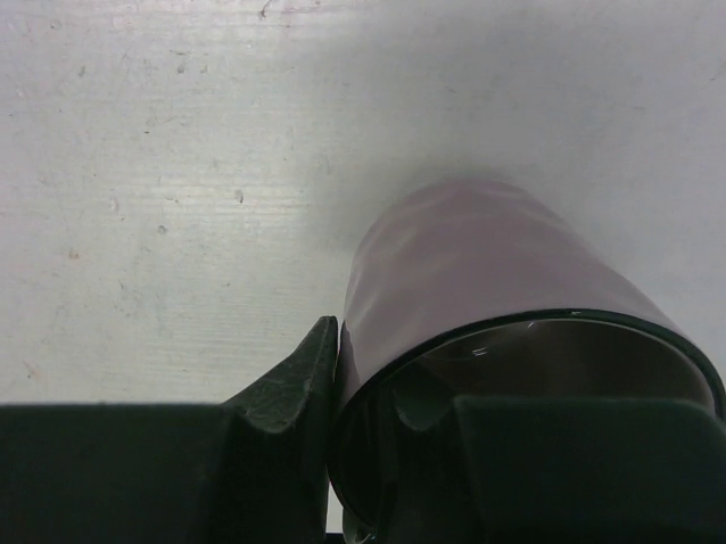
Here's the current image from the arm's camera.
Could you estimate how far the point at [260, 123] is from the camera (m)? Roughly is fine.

0.17m

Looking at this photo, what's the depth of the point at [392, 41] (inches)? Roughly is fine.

6in

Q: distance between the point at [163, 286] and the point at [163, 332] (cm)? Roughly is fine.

3cm

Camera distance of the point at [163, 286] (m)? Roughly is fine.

0.20m

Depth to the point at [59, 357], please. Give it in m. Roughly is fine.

0.22m

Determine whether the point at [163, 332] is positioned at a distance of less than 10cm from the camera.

No

